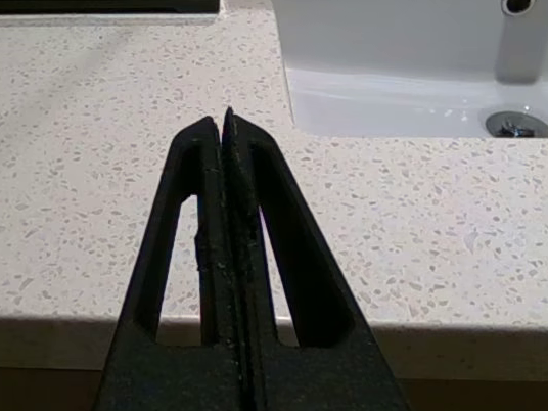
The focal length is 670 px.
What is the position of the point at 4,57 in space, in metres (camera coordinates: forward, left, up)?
(0.425, 0.183, 0.100)

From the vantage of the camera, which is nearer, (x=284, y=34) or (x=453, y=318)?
(x=453, y=318)

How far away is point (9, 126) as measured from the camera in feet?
1.213

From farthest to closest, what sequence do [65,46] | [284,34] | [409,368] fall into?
[284,34]
[65,46]
[409,368]

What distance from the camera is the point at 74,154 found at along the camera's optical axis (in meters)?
0.355

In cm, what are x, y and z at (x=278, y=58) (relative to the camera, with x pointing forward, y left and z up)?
(44.9, -0.1, 9.8)

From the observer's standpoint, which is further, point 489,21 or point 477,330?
point 489,21

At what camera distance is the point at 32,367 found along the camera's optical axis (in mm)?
297

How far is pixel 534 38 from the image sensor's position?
692 millimetres

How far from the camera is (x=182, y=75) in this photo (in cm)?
42.4

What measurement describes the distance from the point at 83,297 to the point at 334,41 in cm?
46.0

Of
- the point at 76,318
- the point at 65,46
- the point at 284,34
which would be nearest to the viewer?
the point at 76,318

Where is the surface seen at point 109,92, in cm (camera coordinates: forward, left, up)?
(40.3, 10.3, 7.0)

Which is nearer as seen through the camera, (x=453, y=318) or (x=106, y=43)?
(x=453, y=318)

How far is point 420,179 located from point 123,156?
0.516 ft

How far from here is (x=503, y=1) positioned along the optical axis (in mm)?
664

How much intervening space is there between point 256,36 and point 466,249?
0.744 feet

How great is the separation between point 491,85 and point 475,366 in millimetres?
463

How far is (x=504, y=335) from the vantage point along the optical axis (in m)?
0.296

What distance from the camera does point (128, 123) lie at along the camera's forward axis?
0.380m

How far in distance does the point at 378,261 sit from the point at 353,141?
0.298ft

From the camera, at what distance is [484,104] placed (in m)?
0.696

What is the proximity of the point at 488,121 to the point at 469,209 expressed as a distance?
360mm
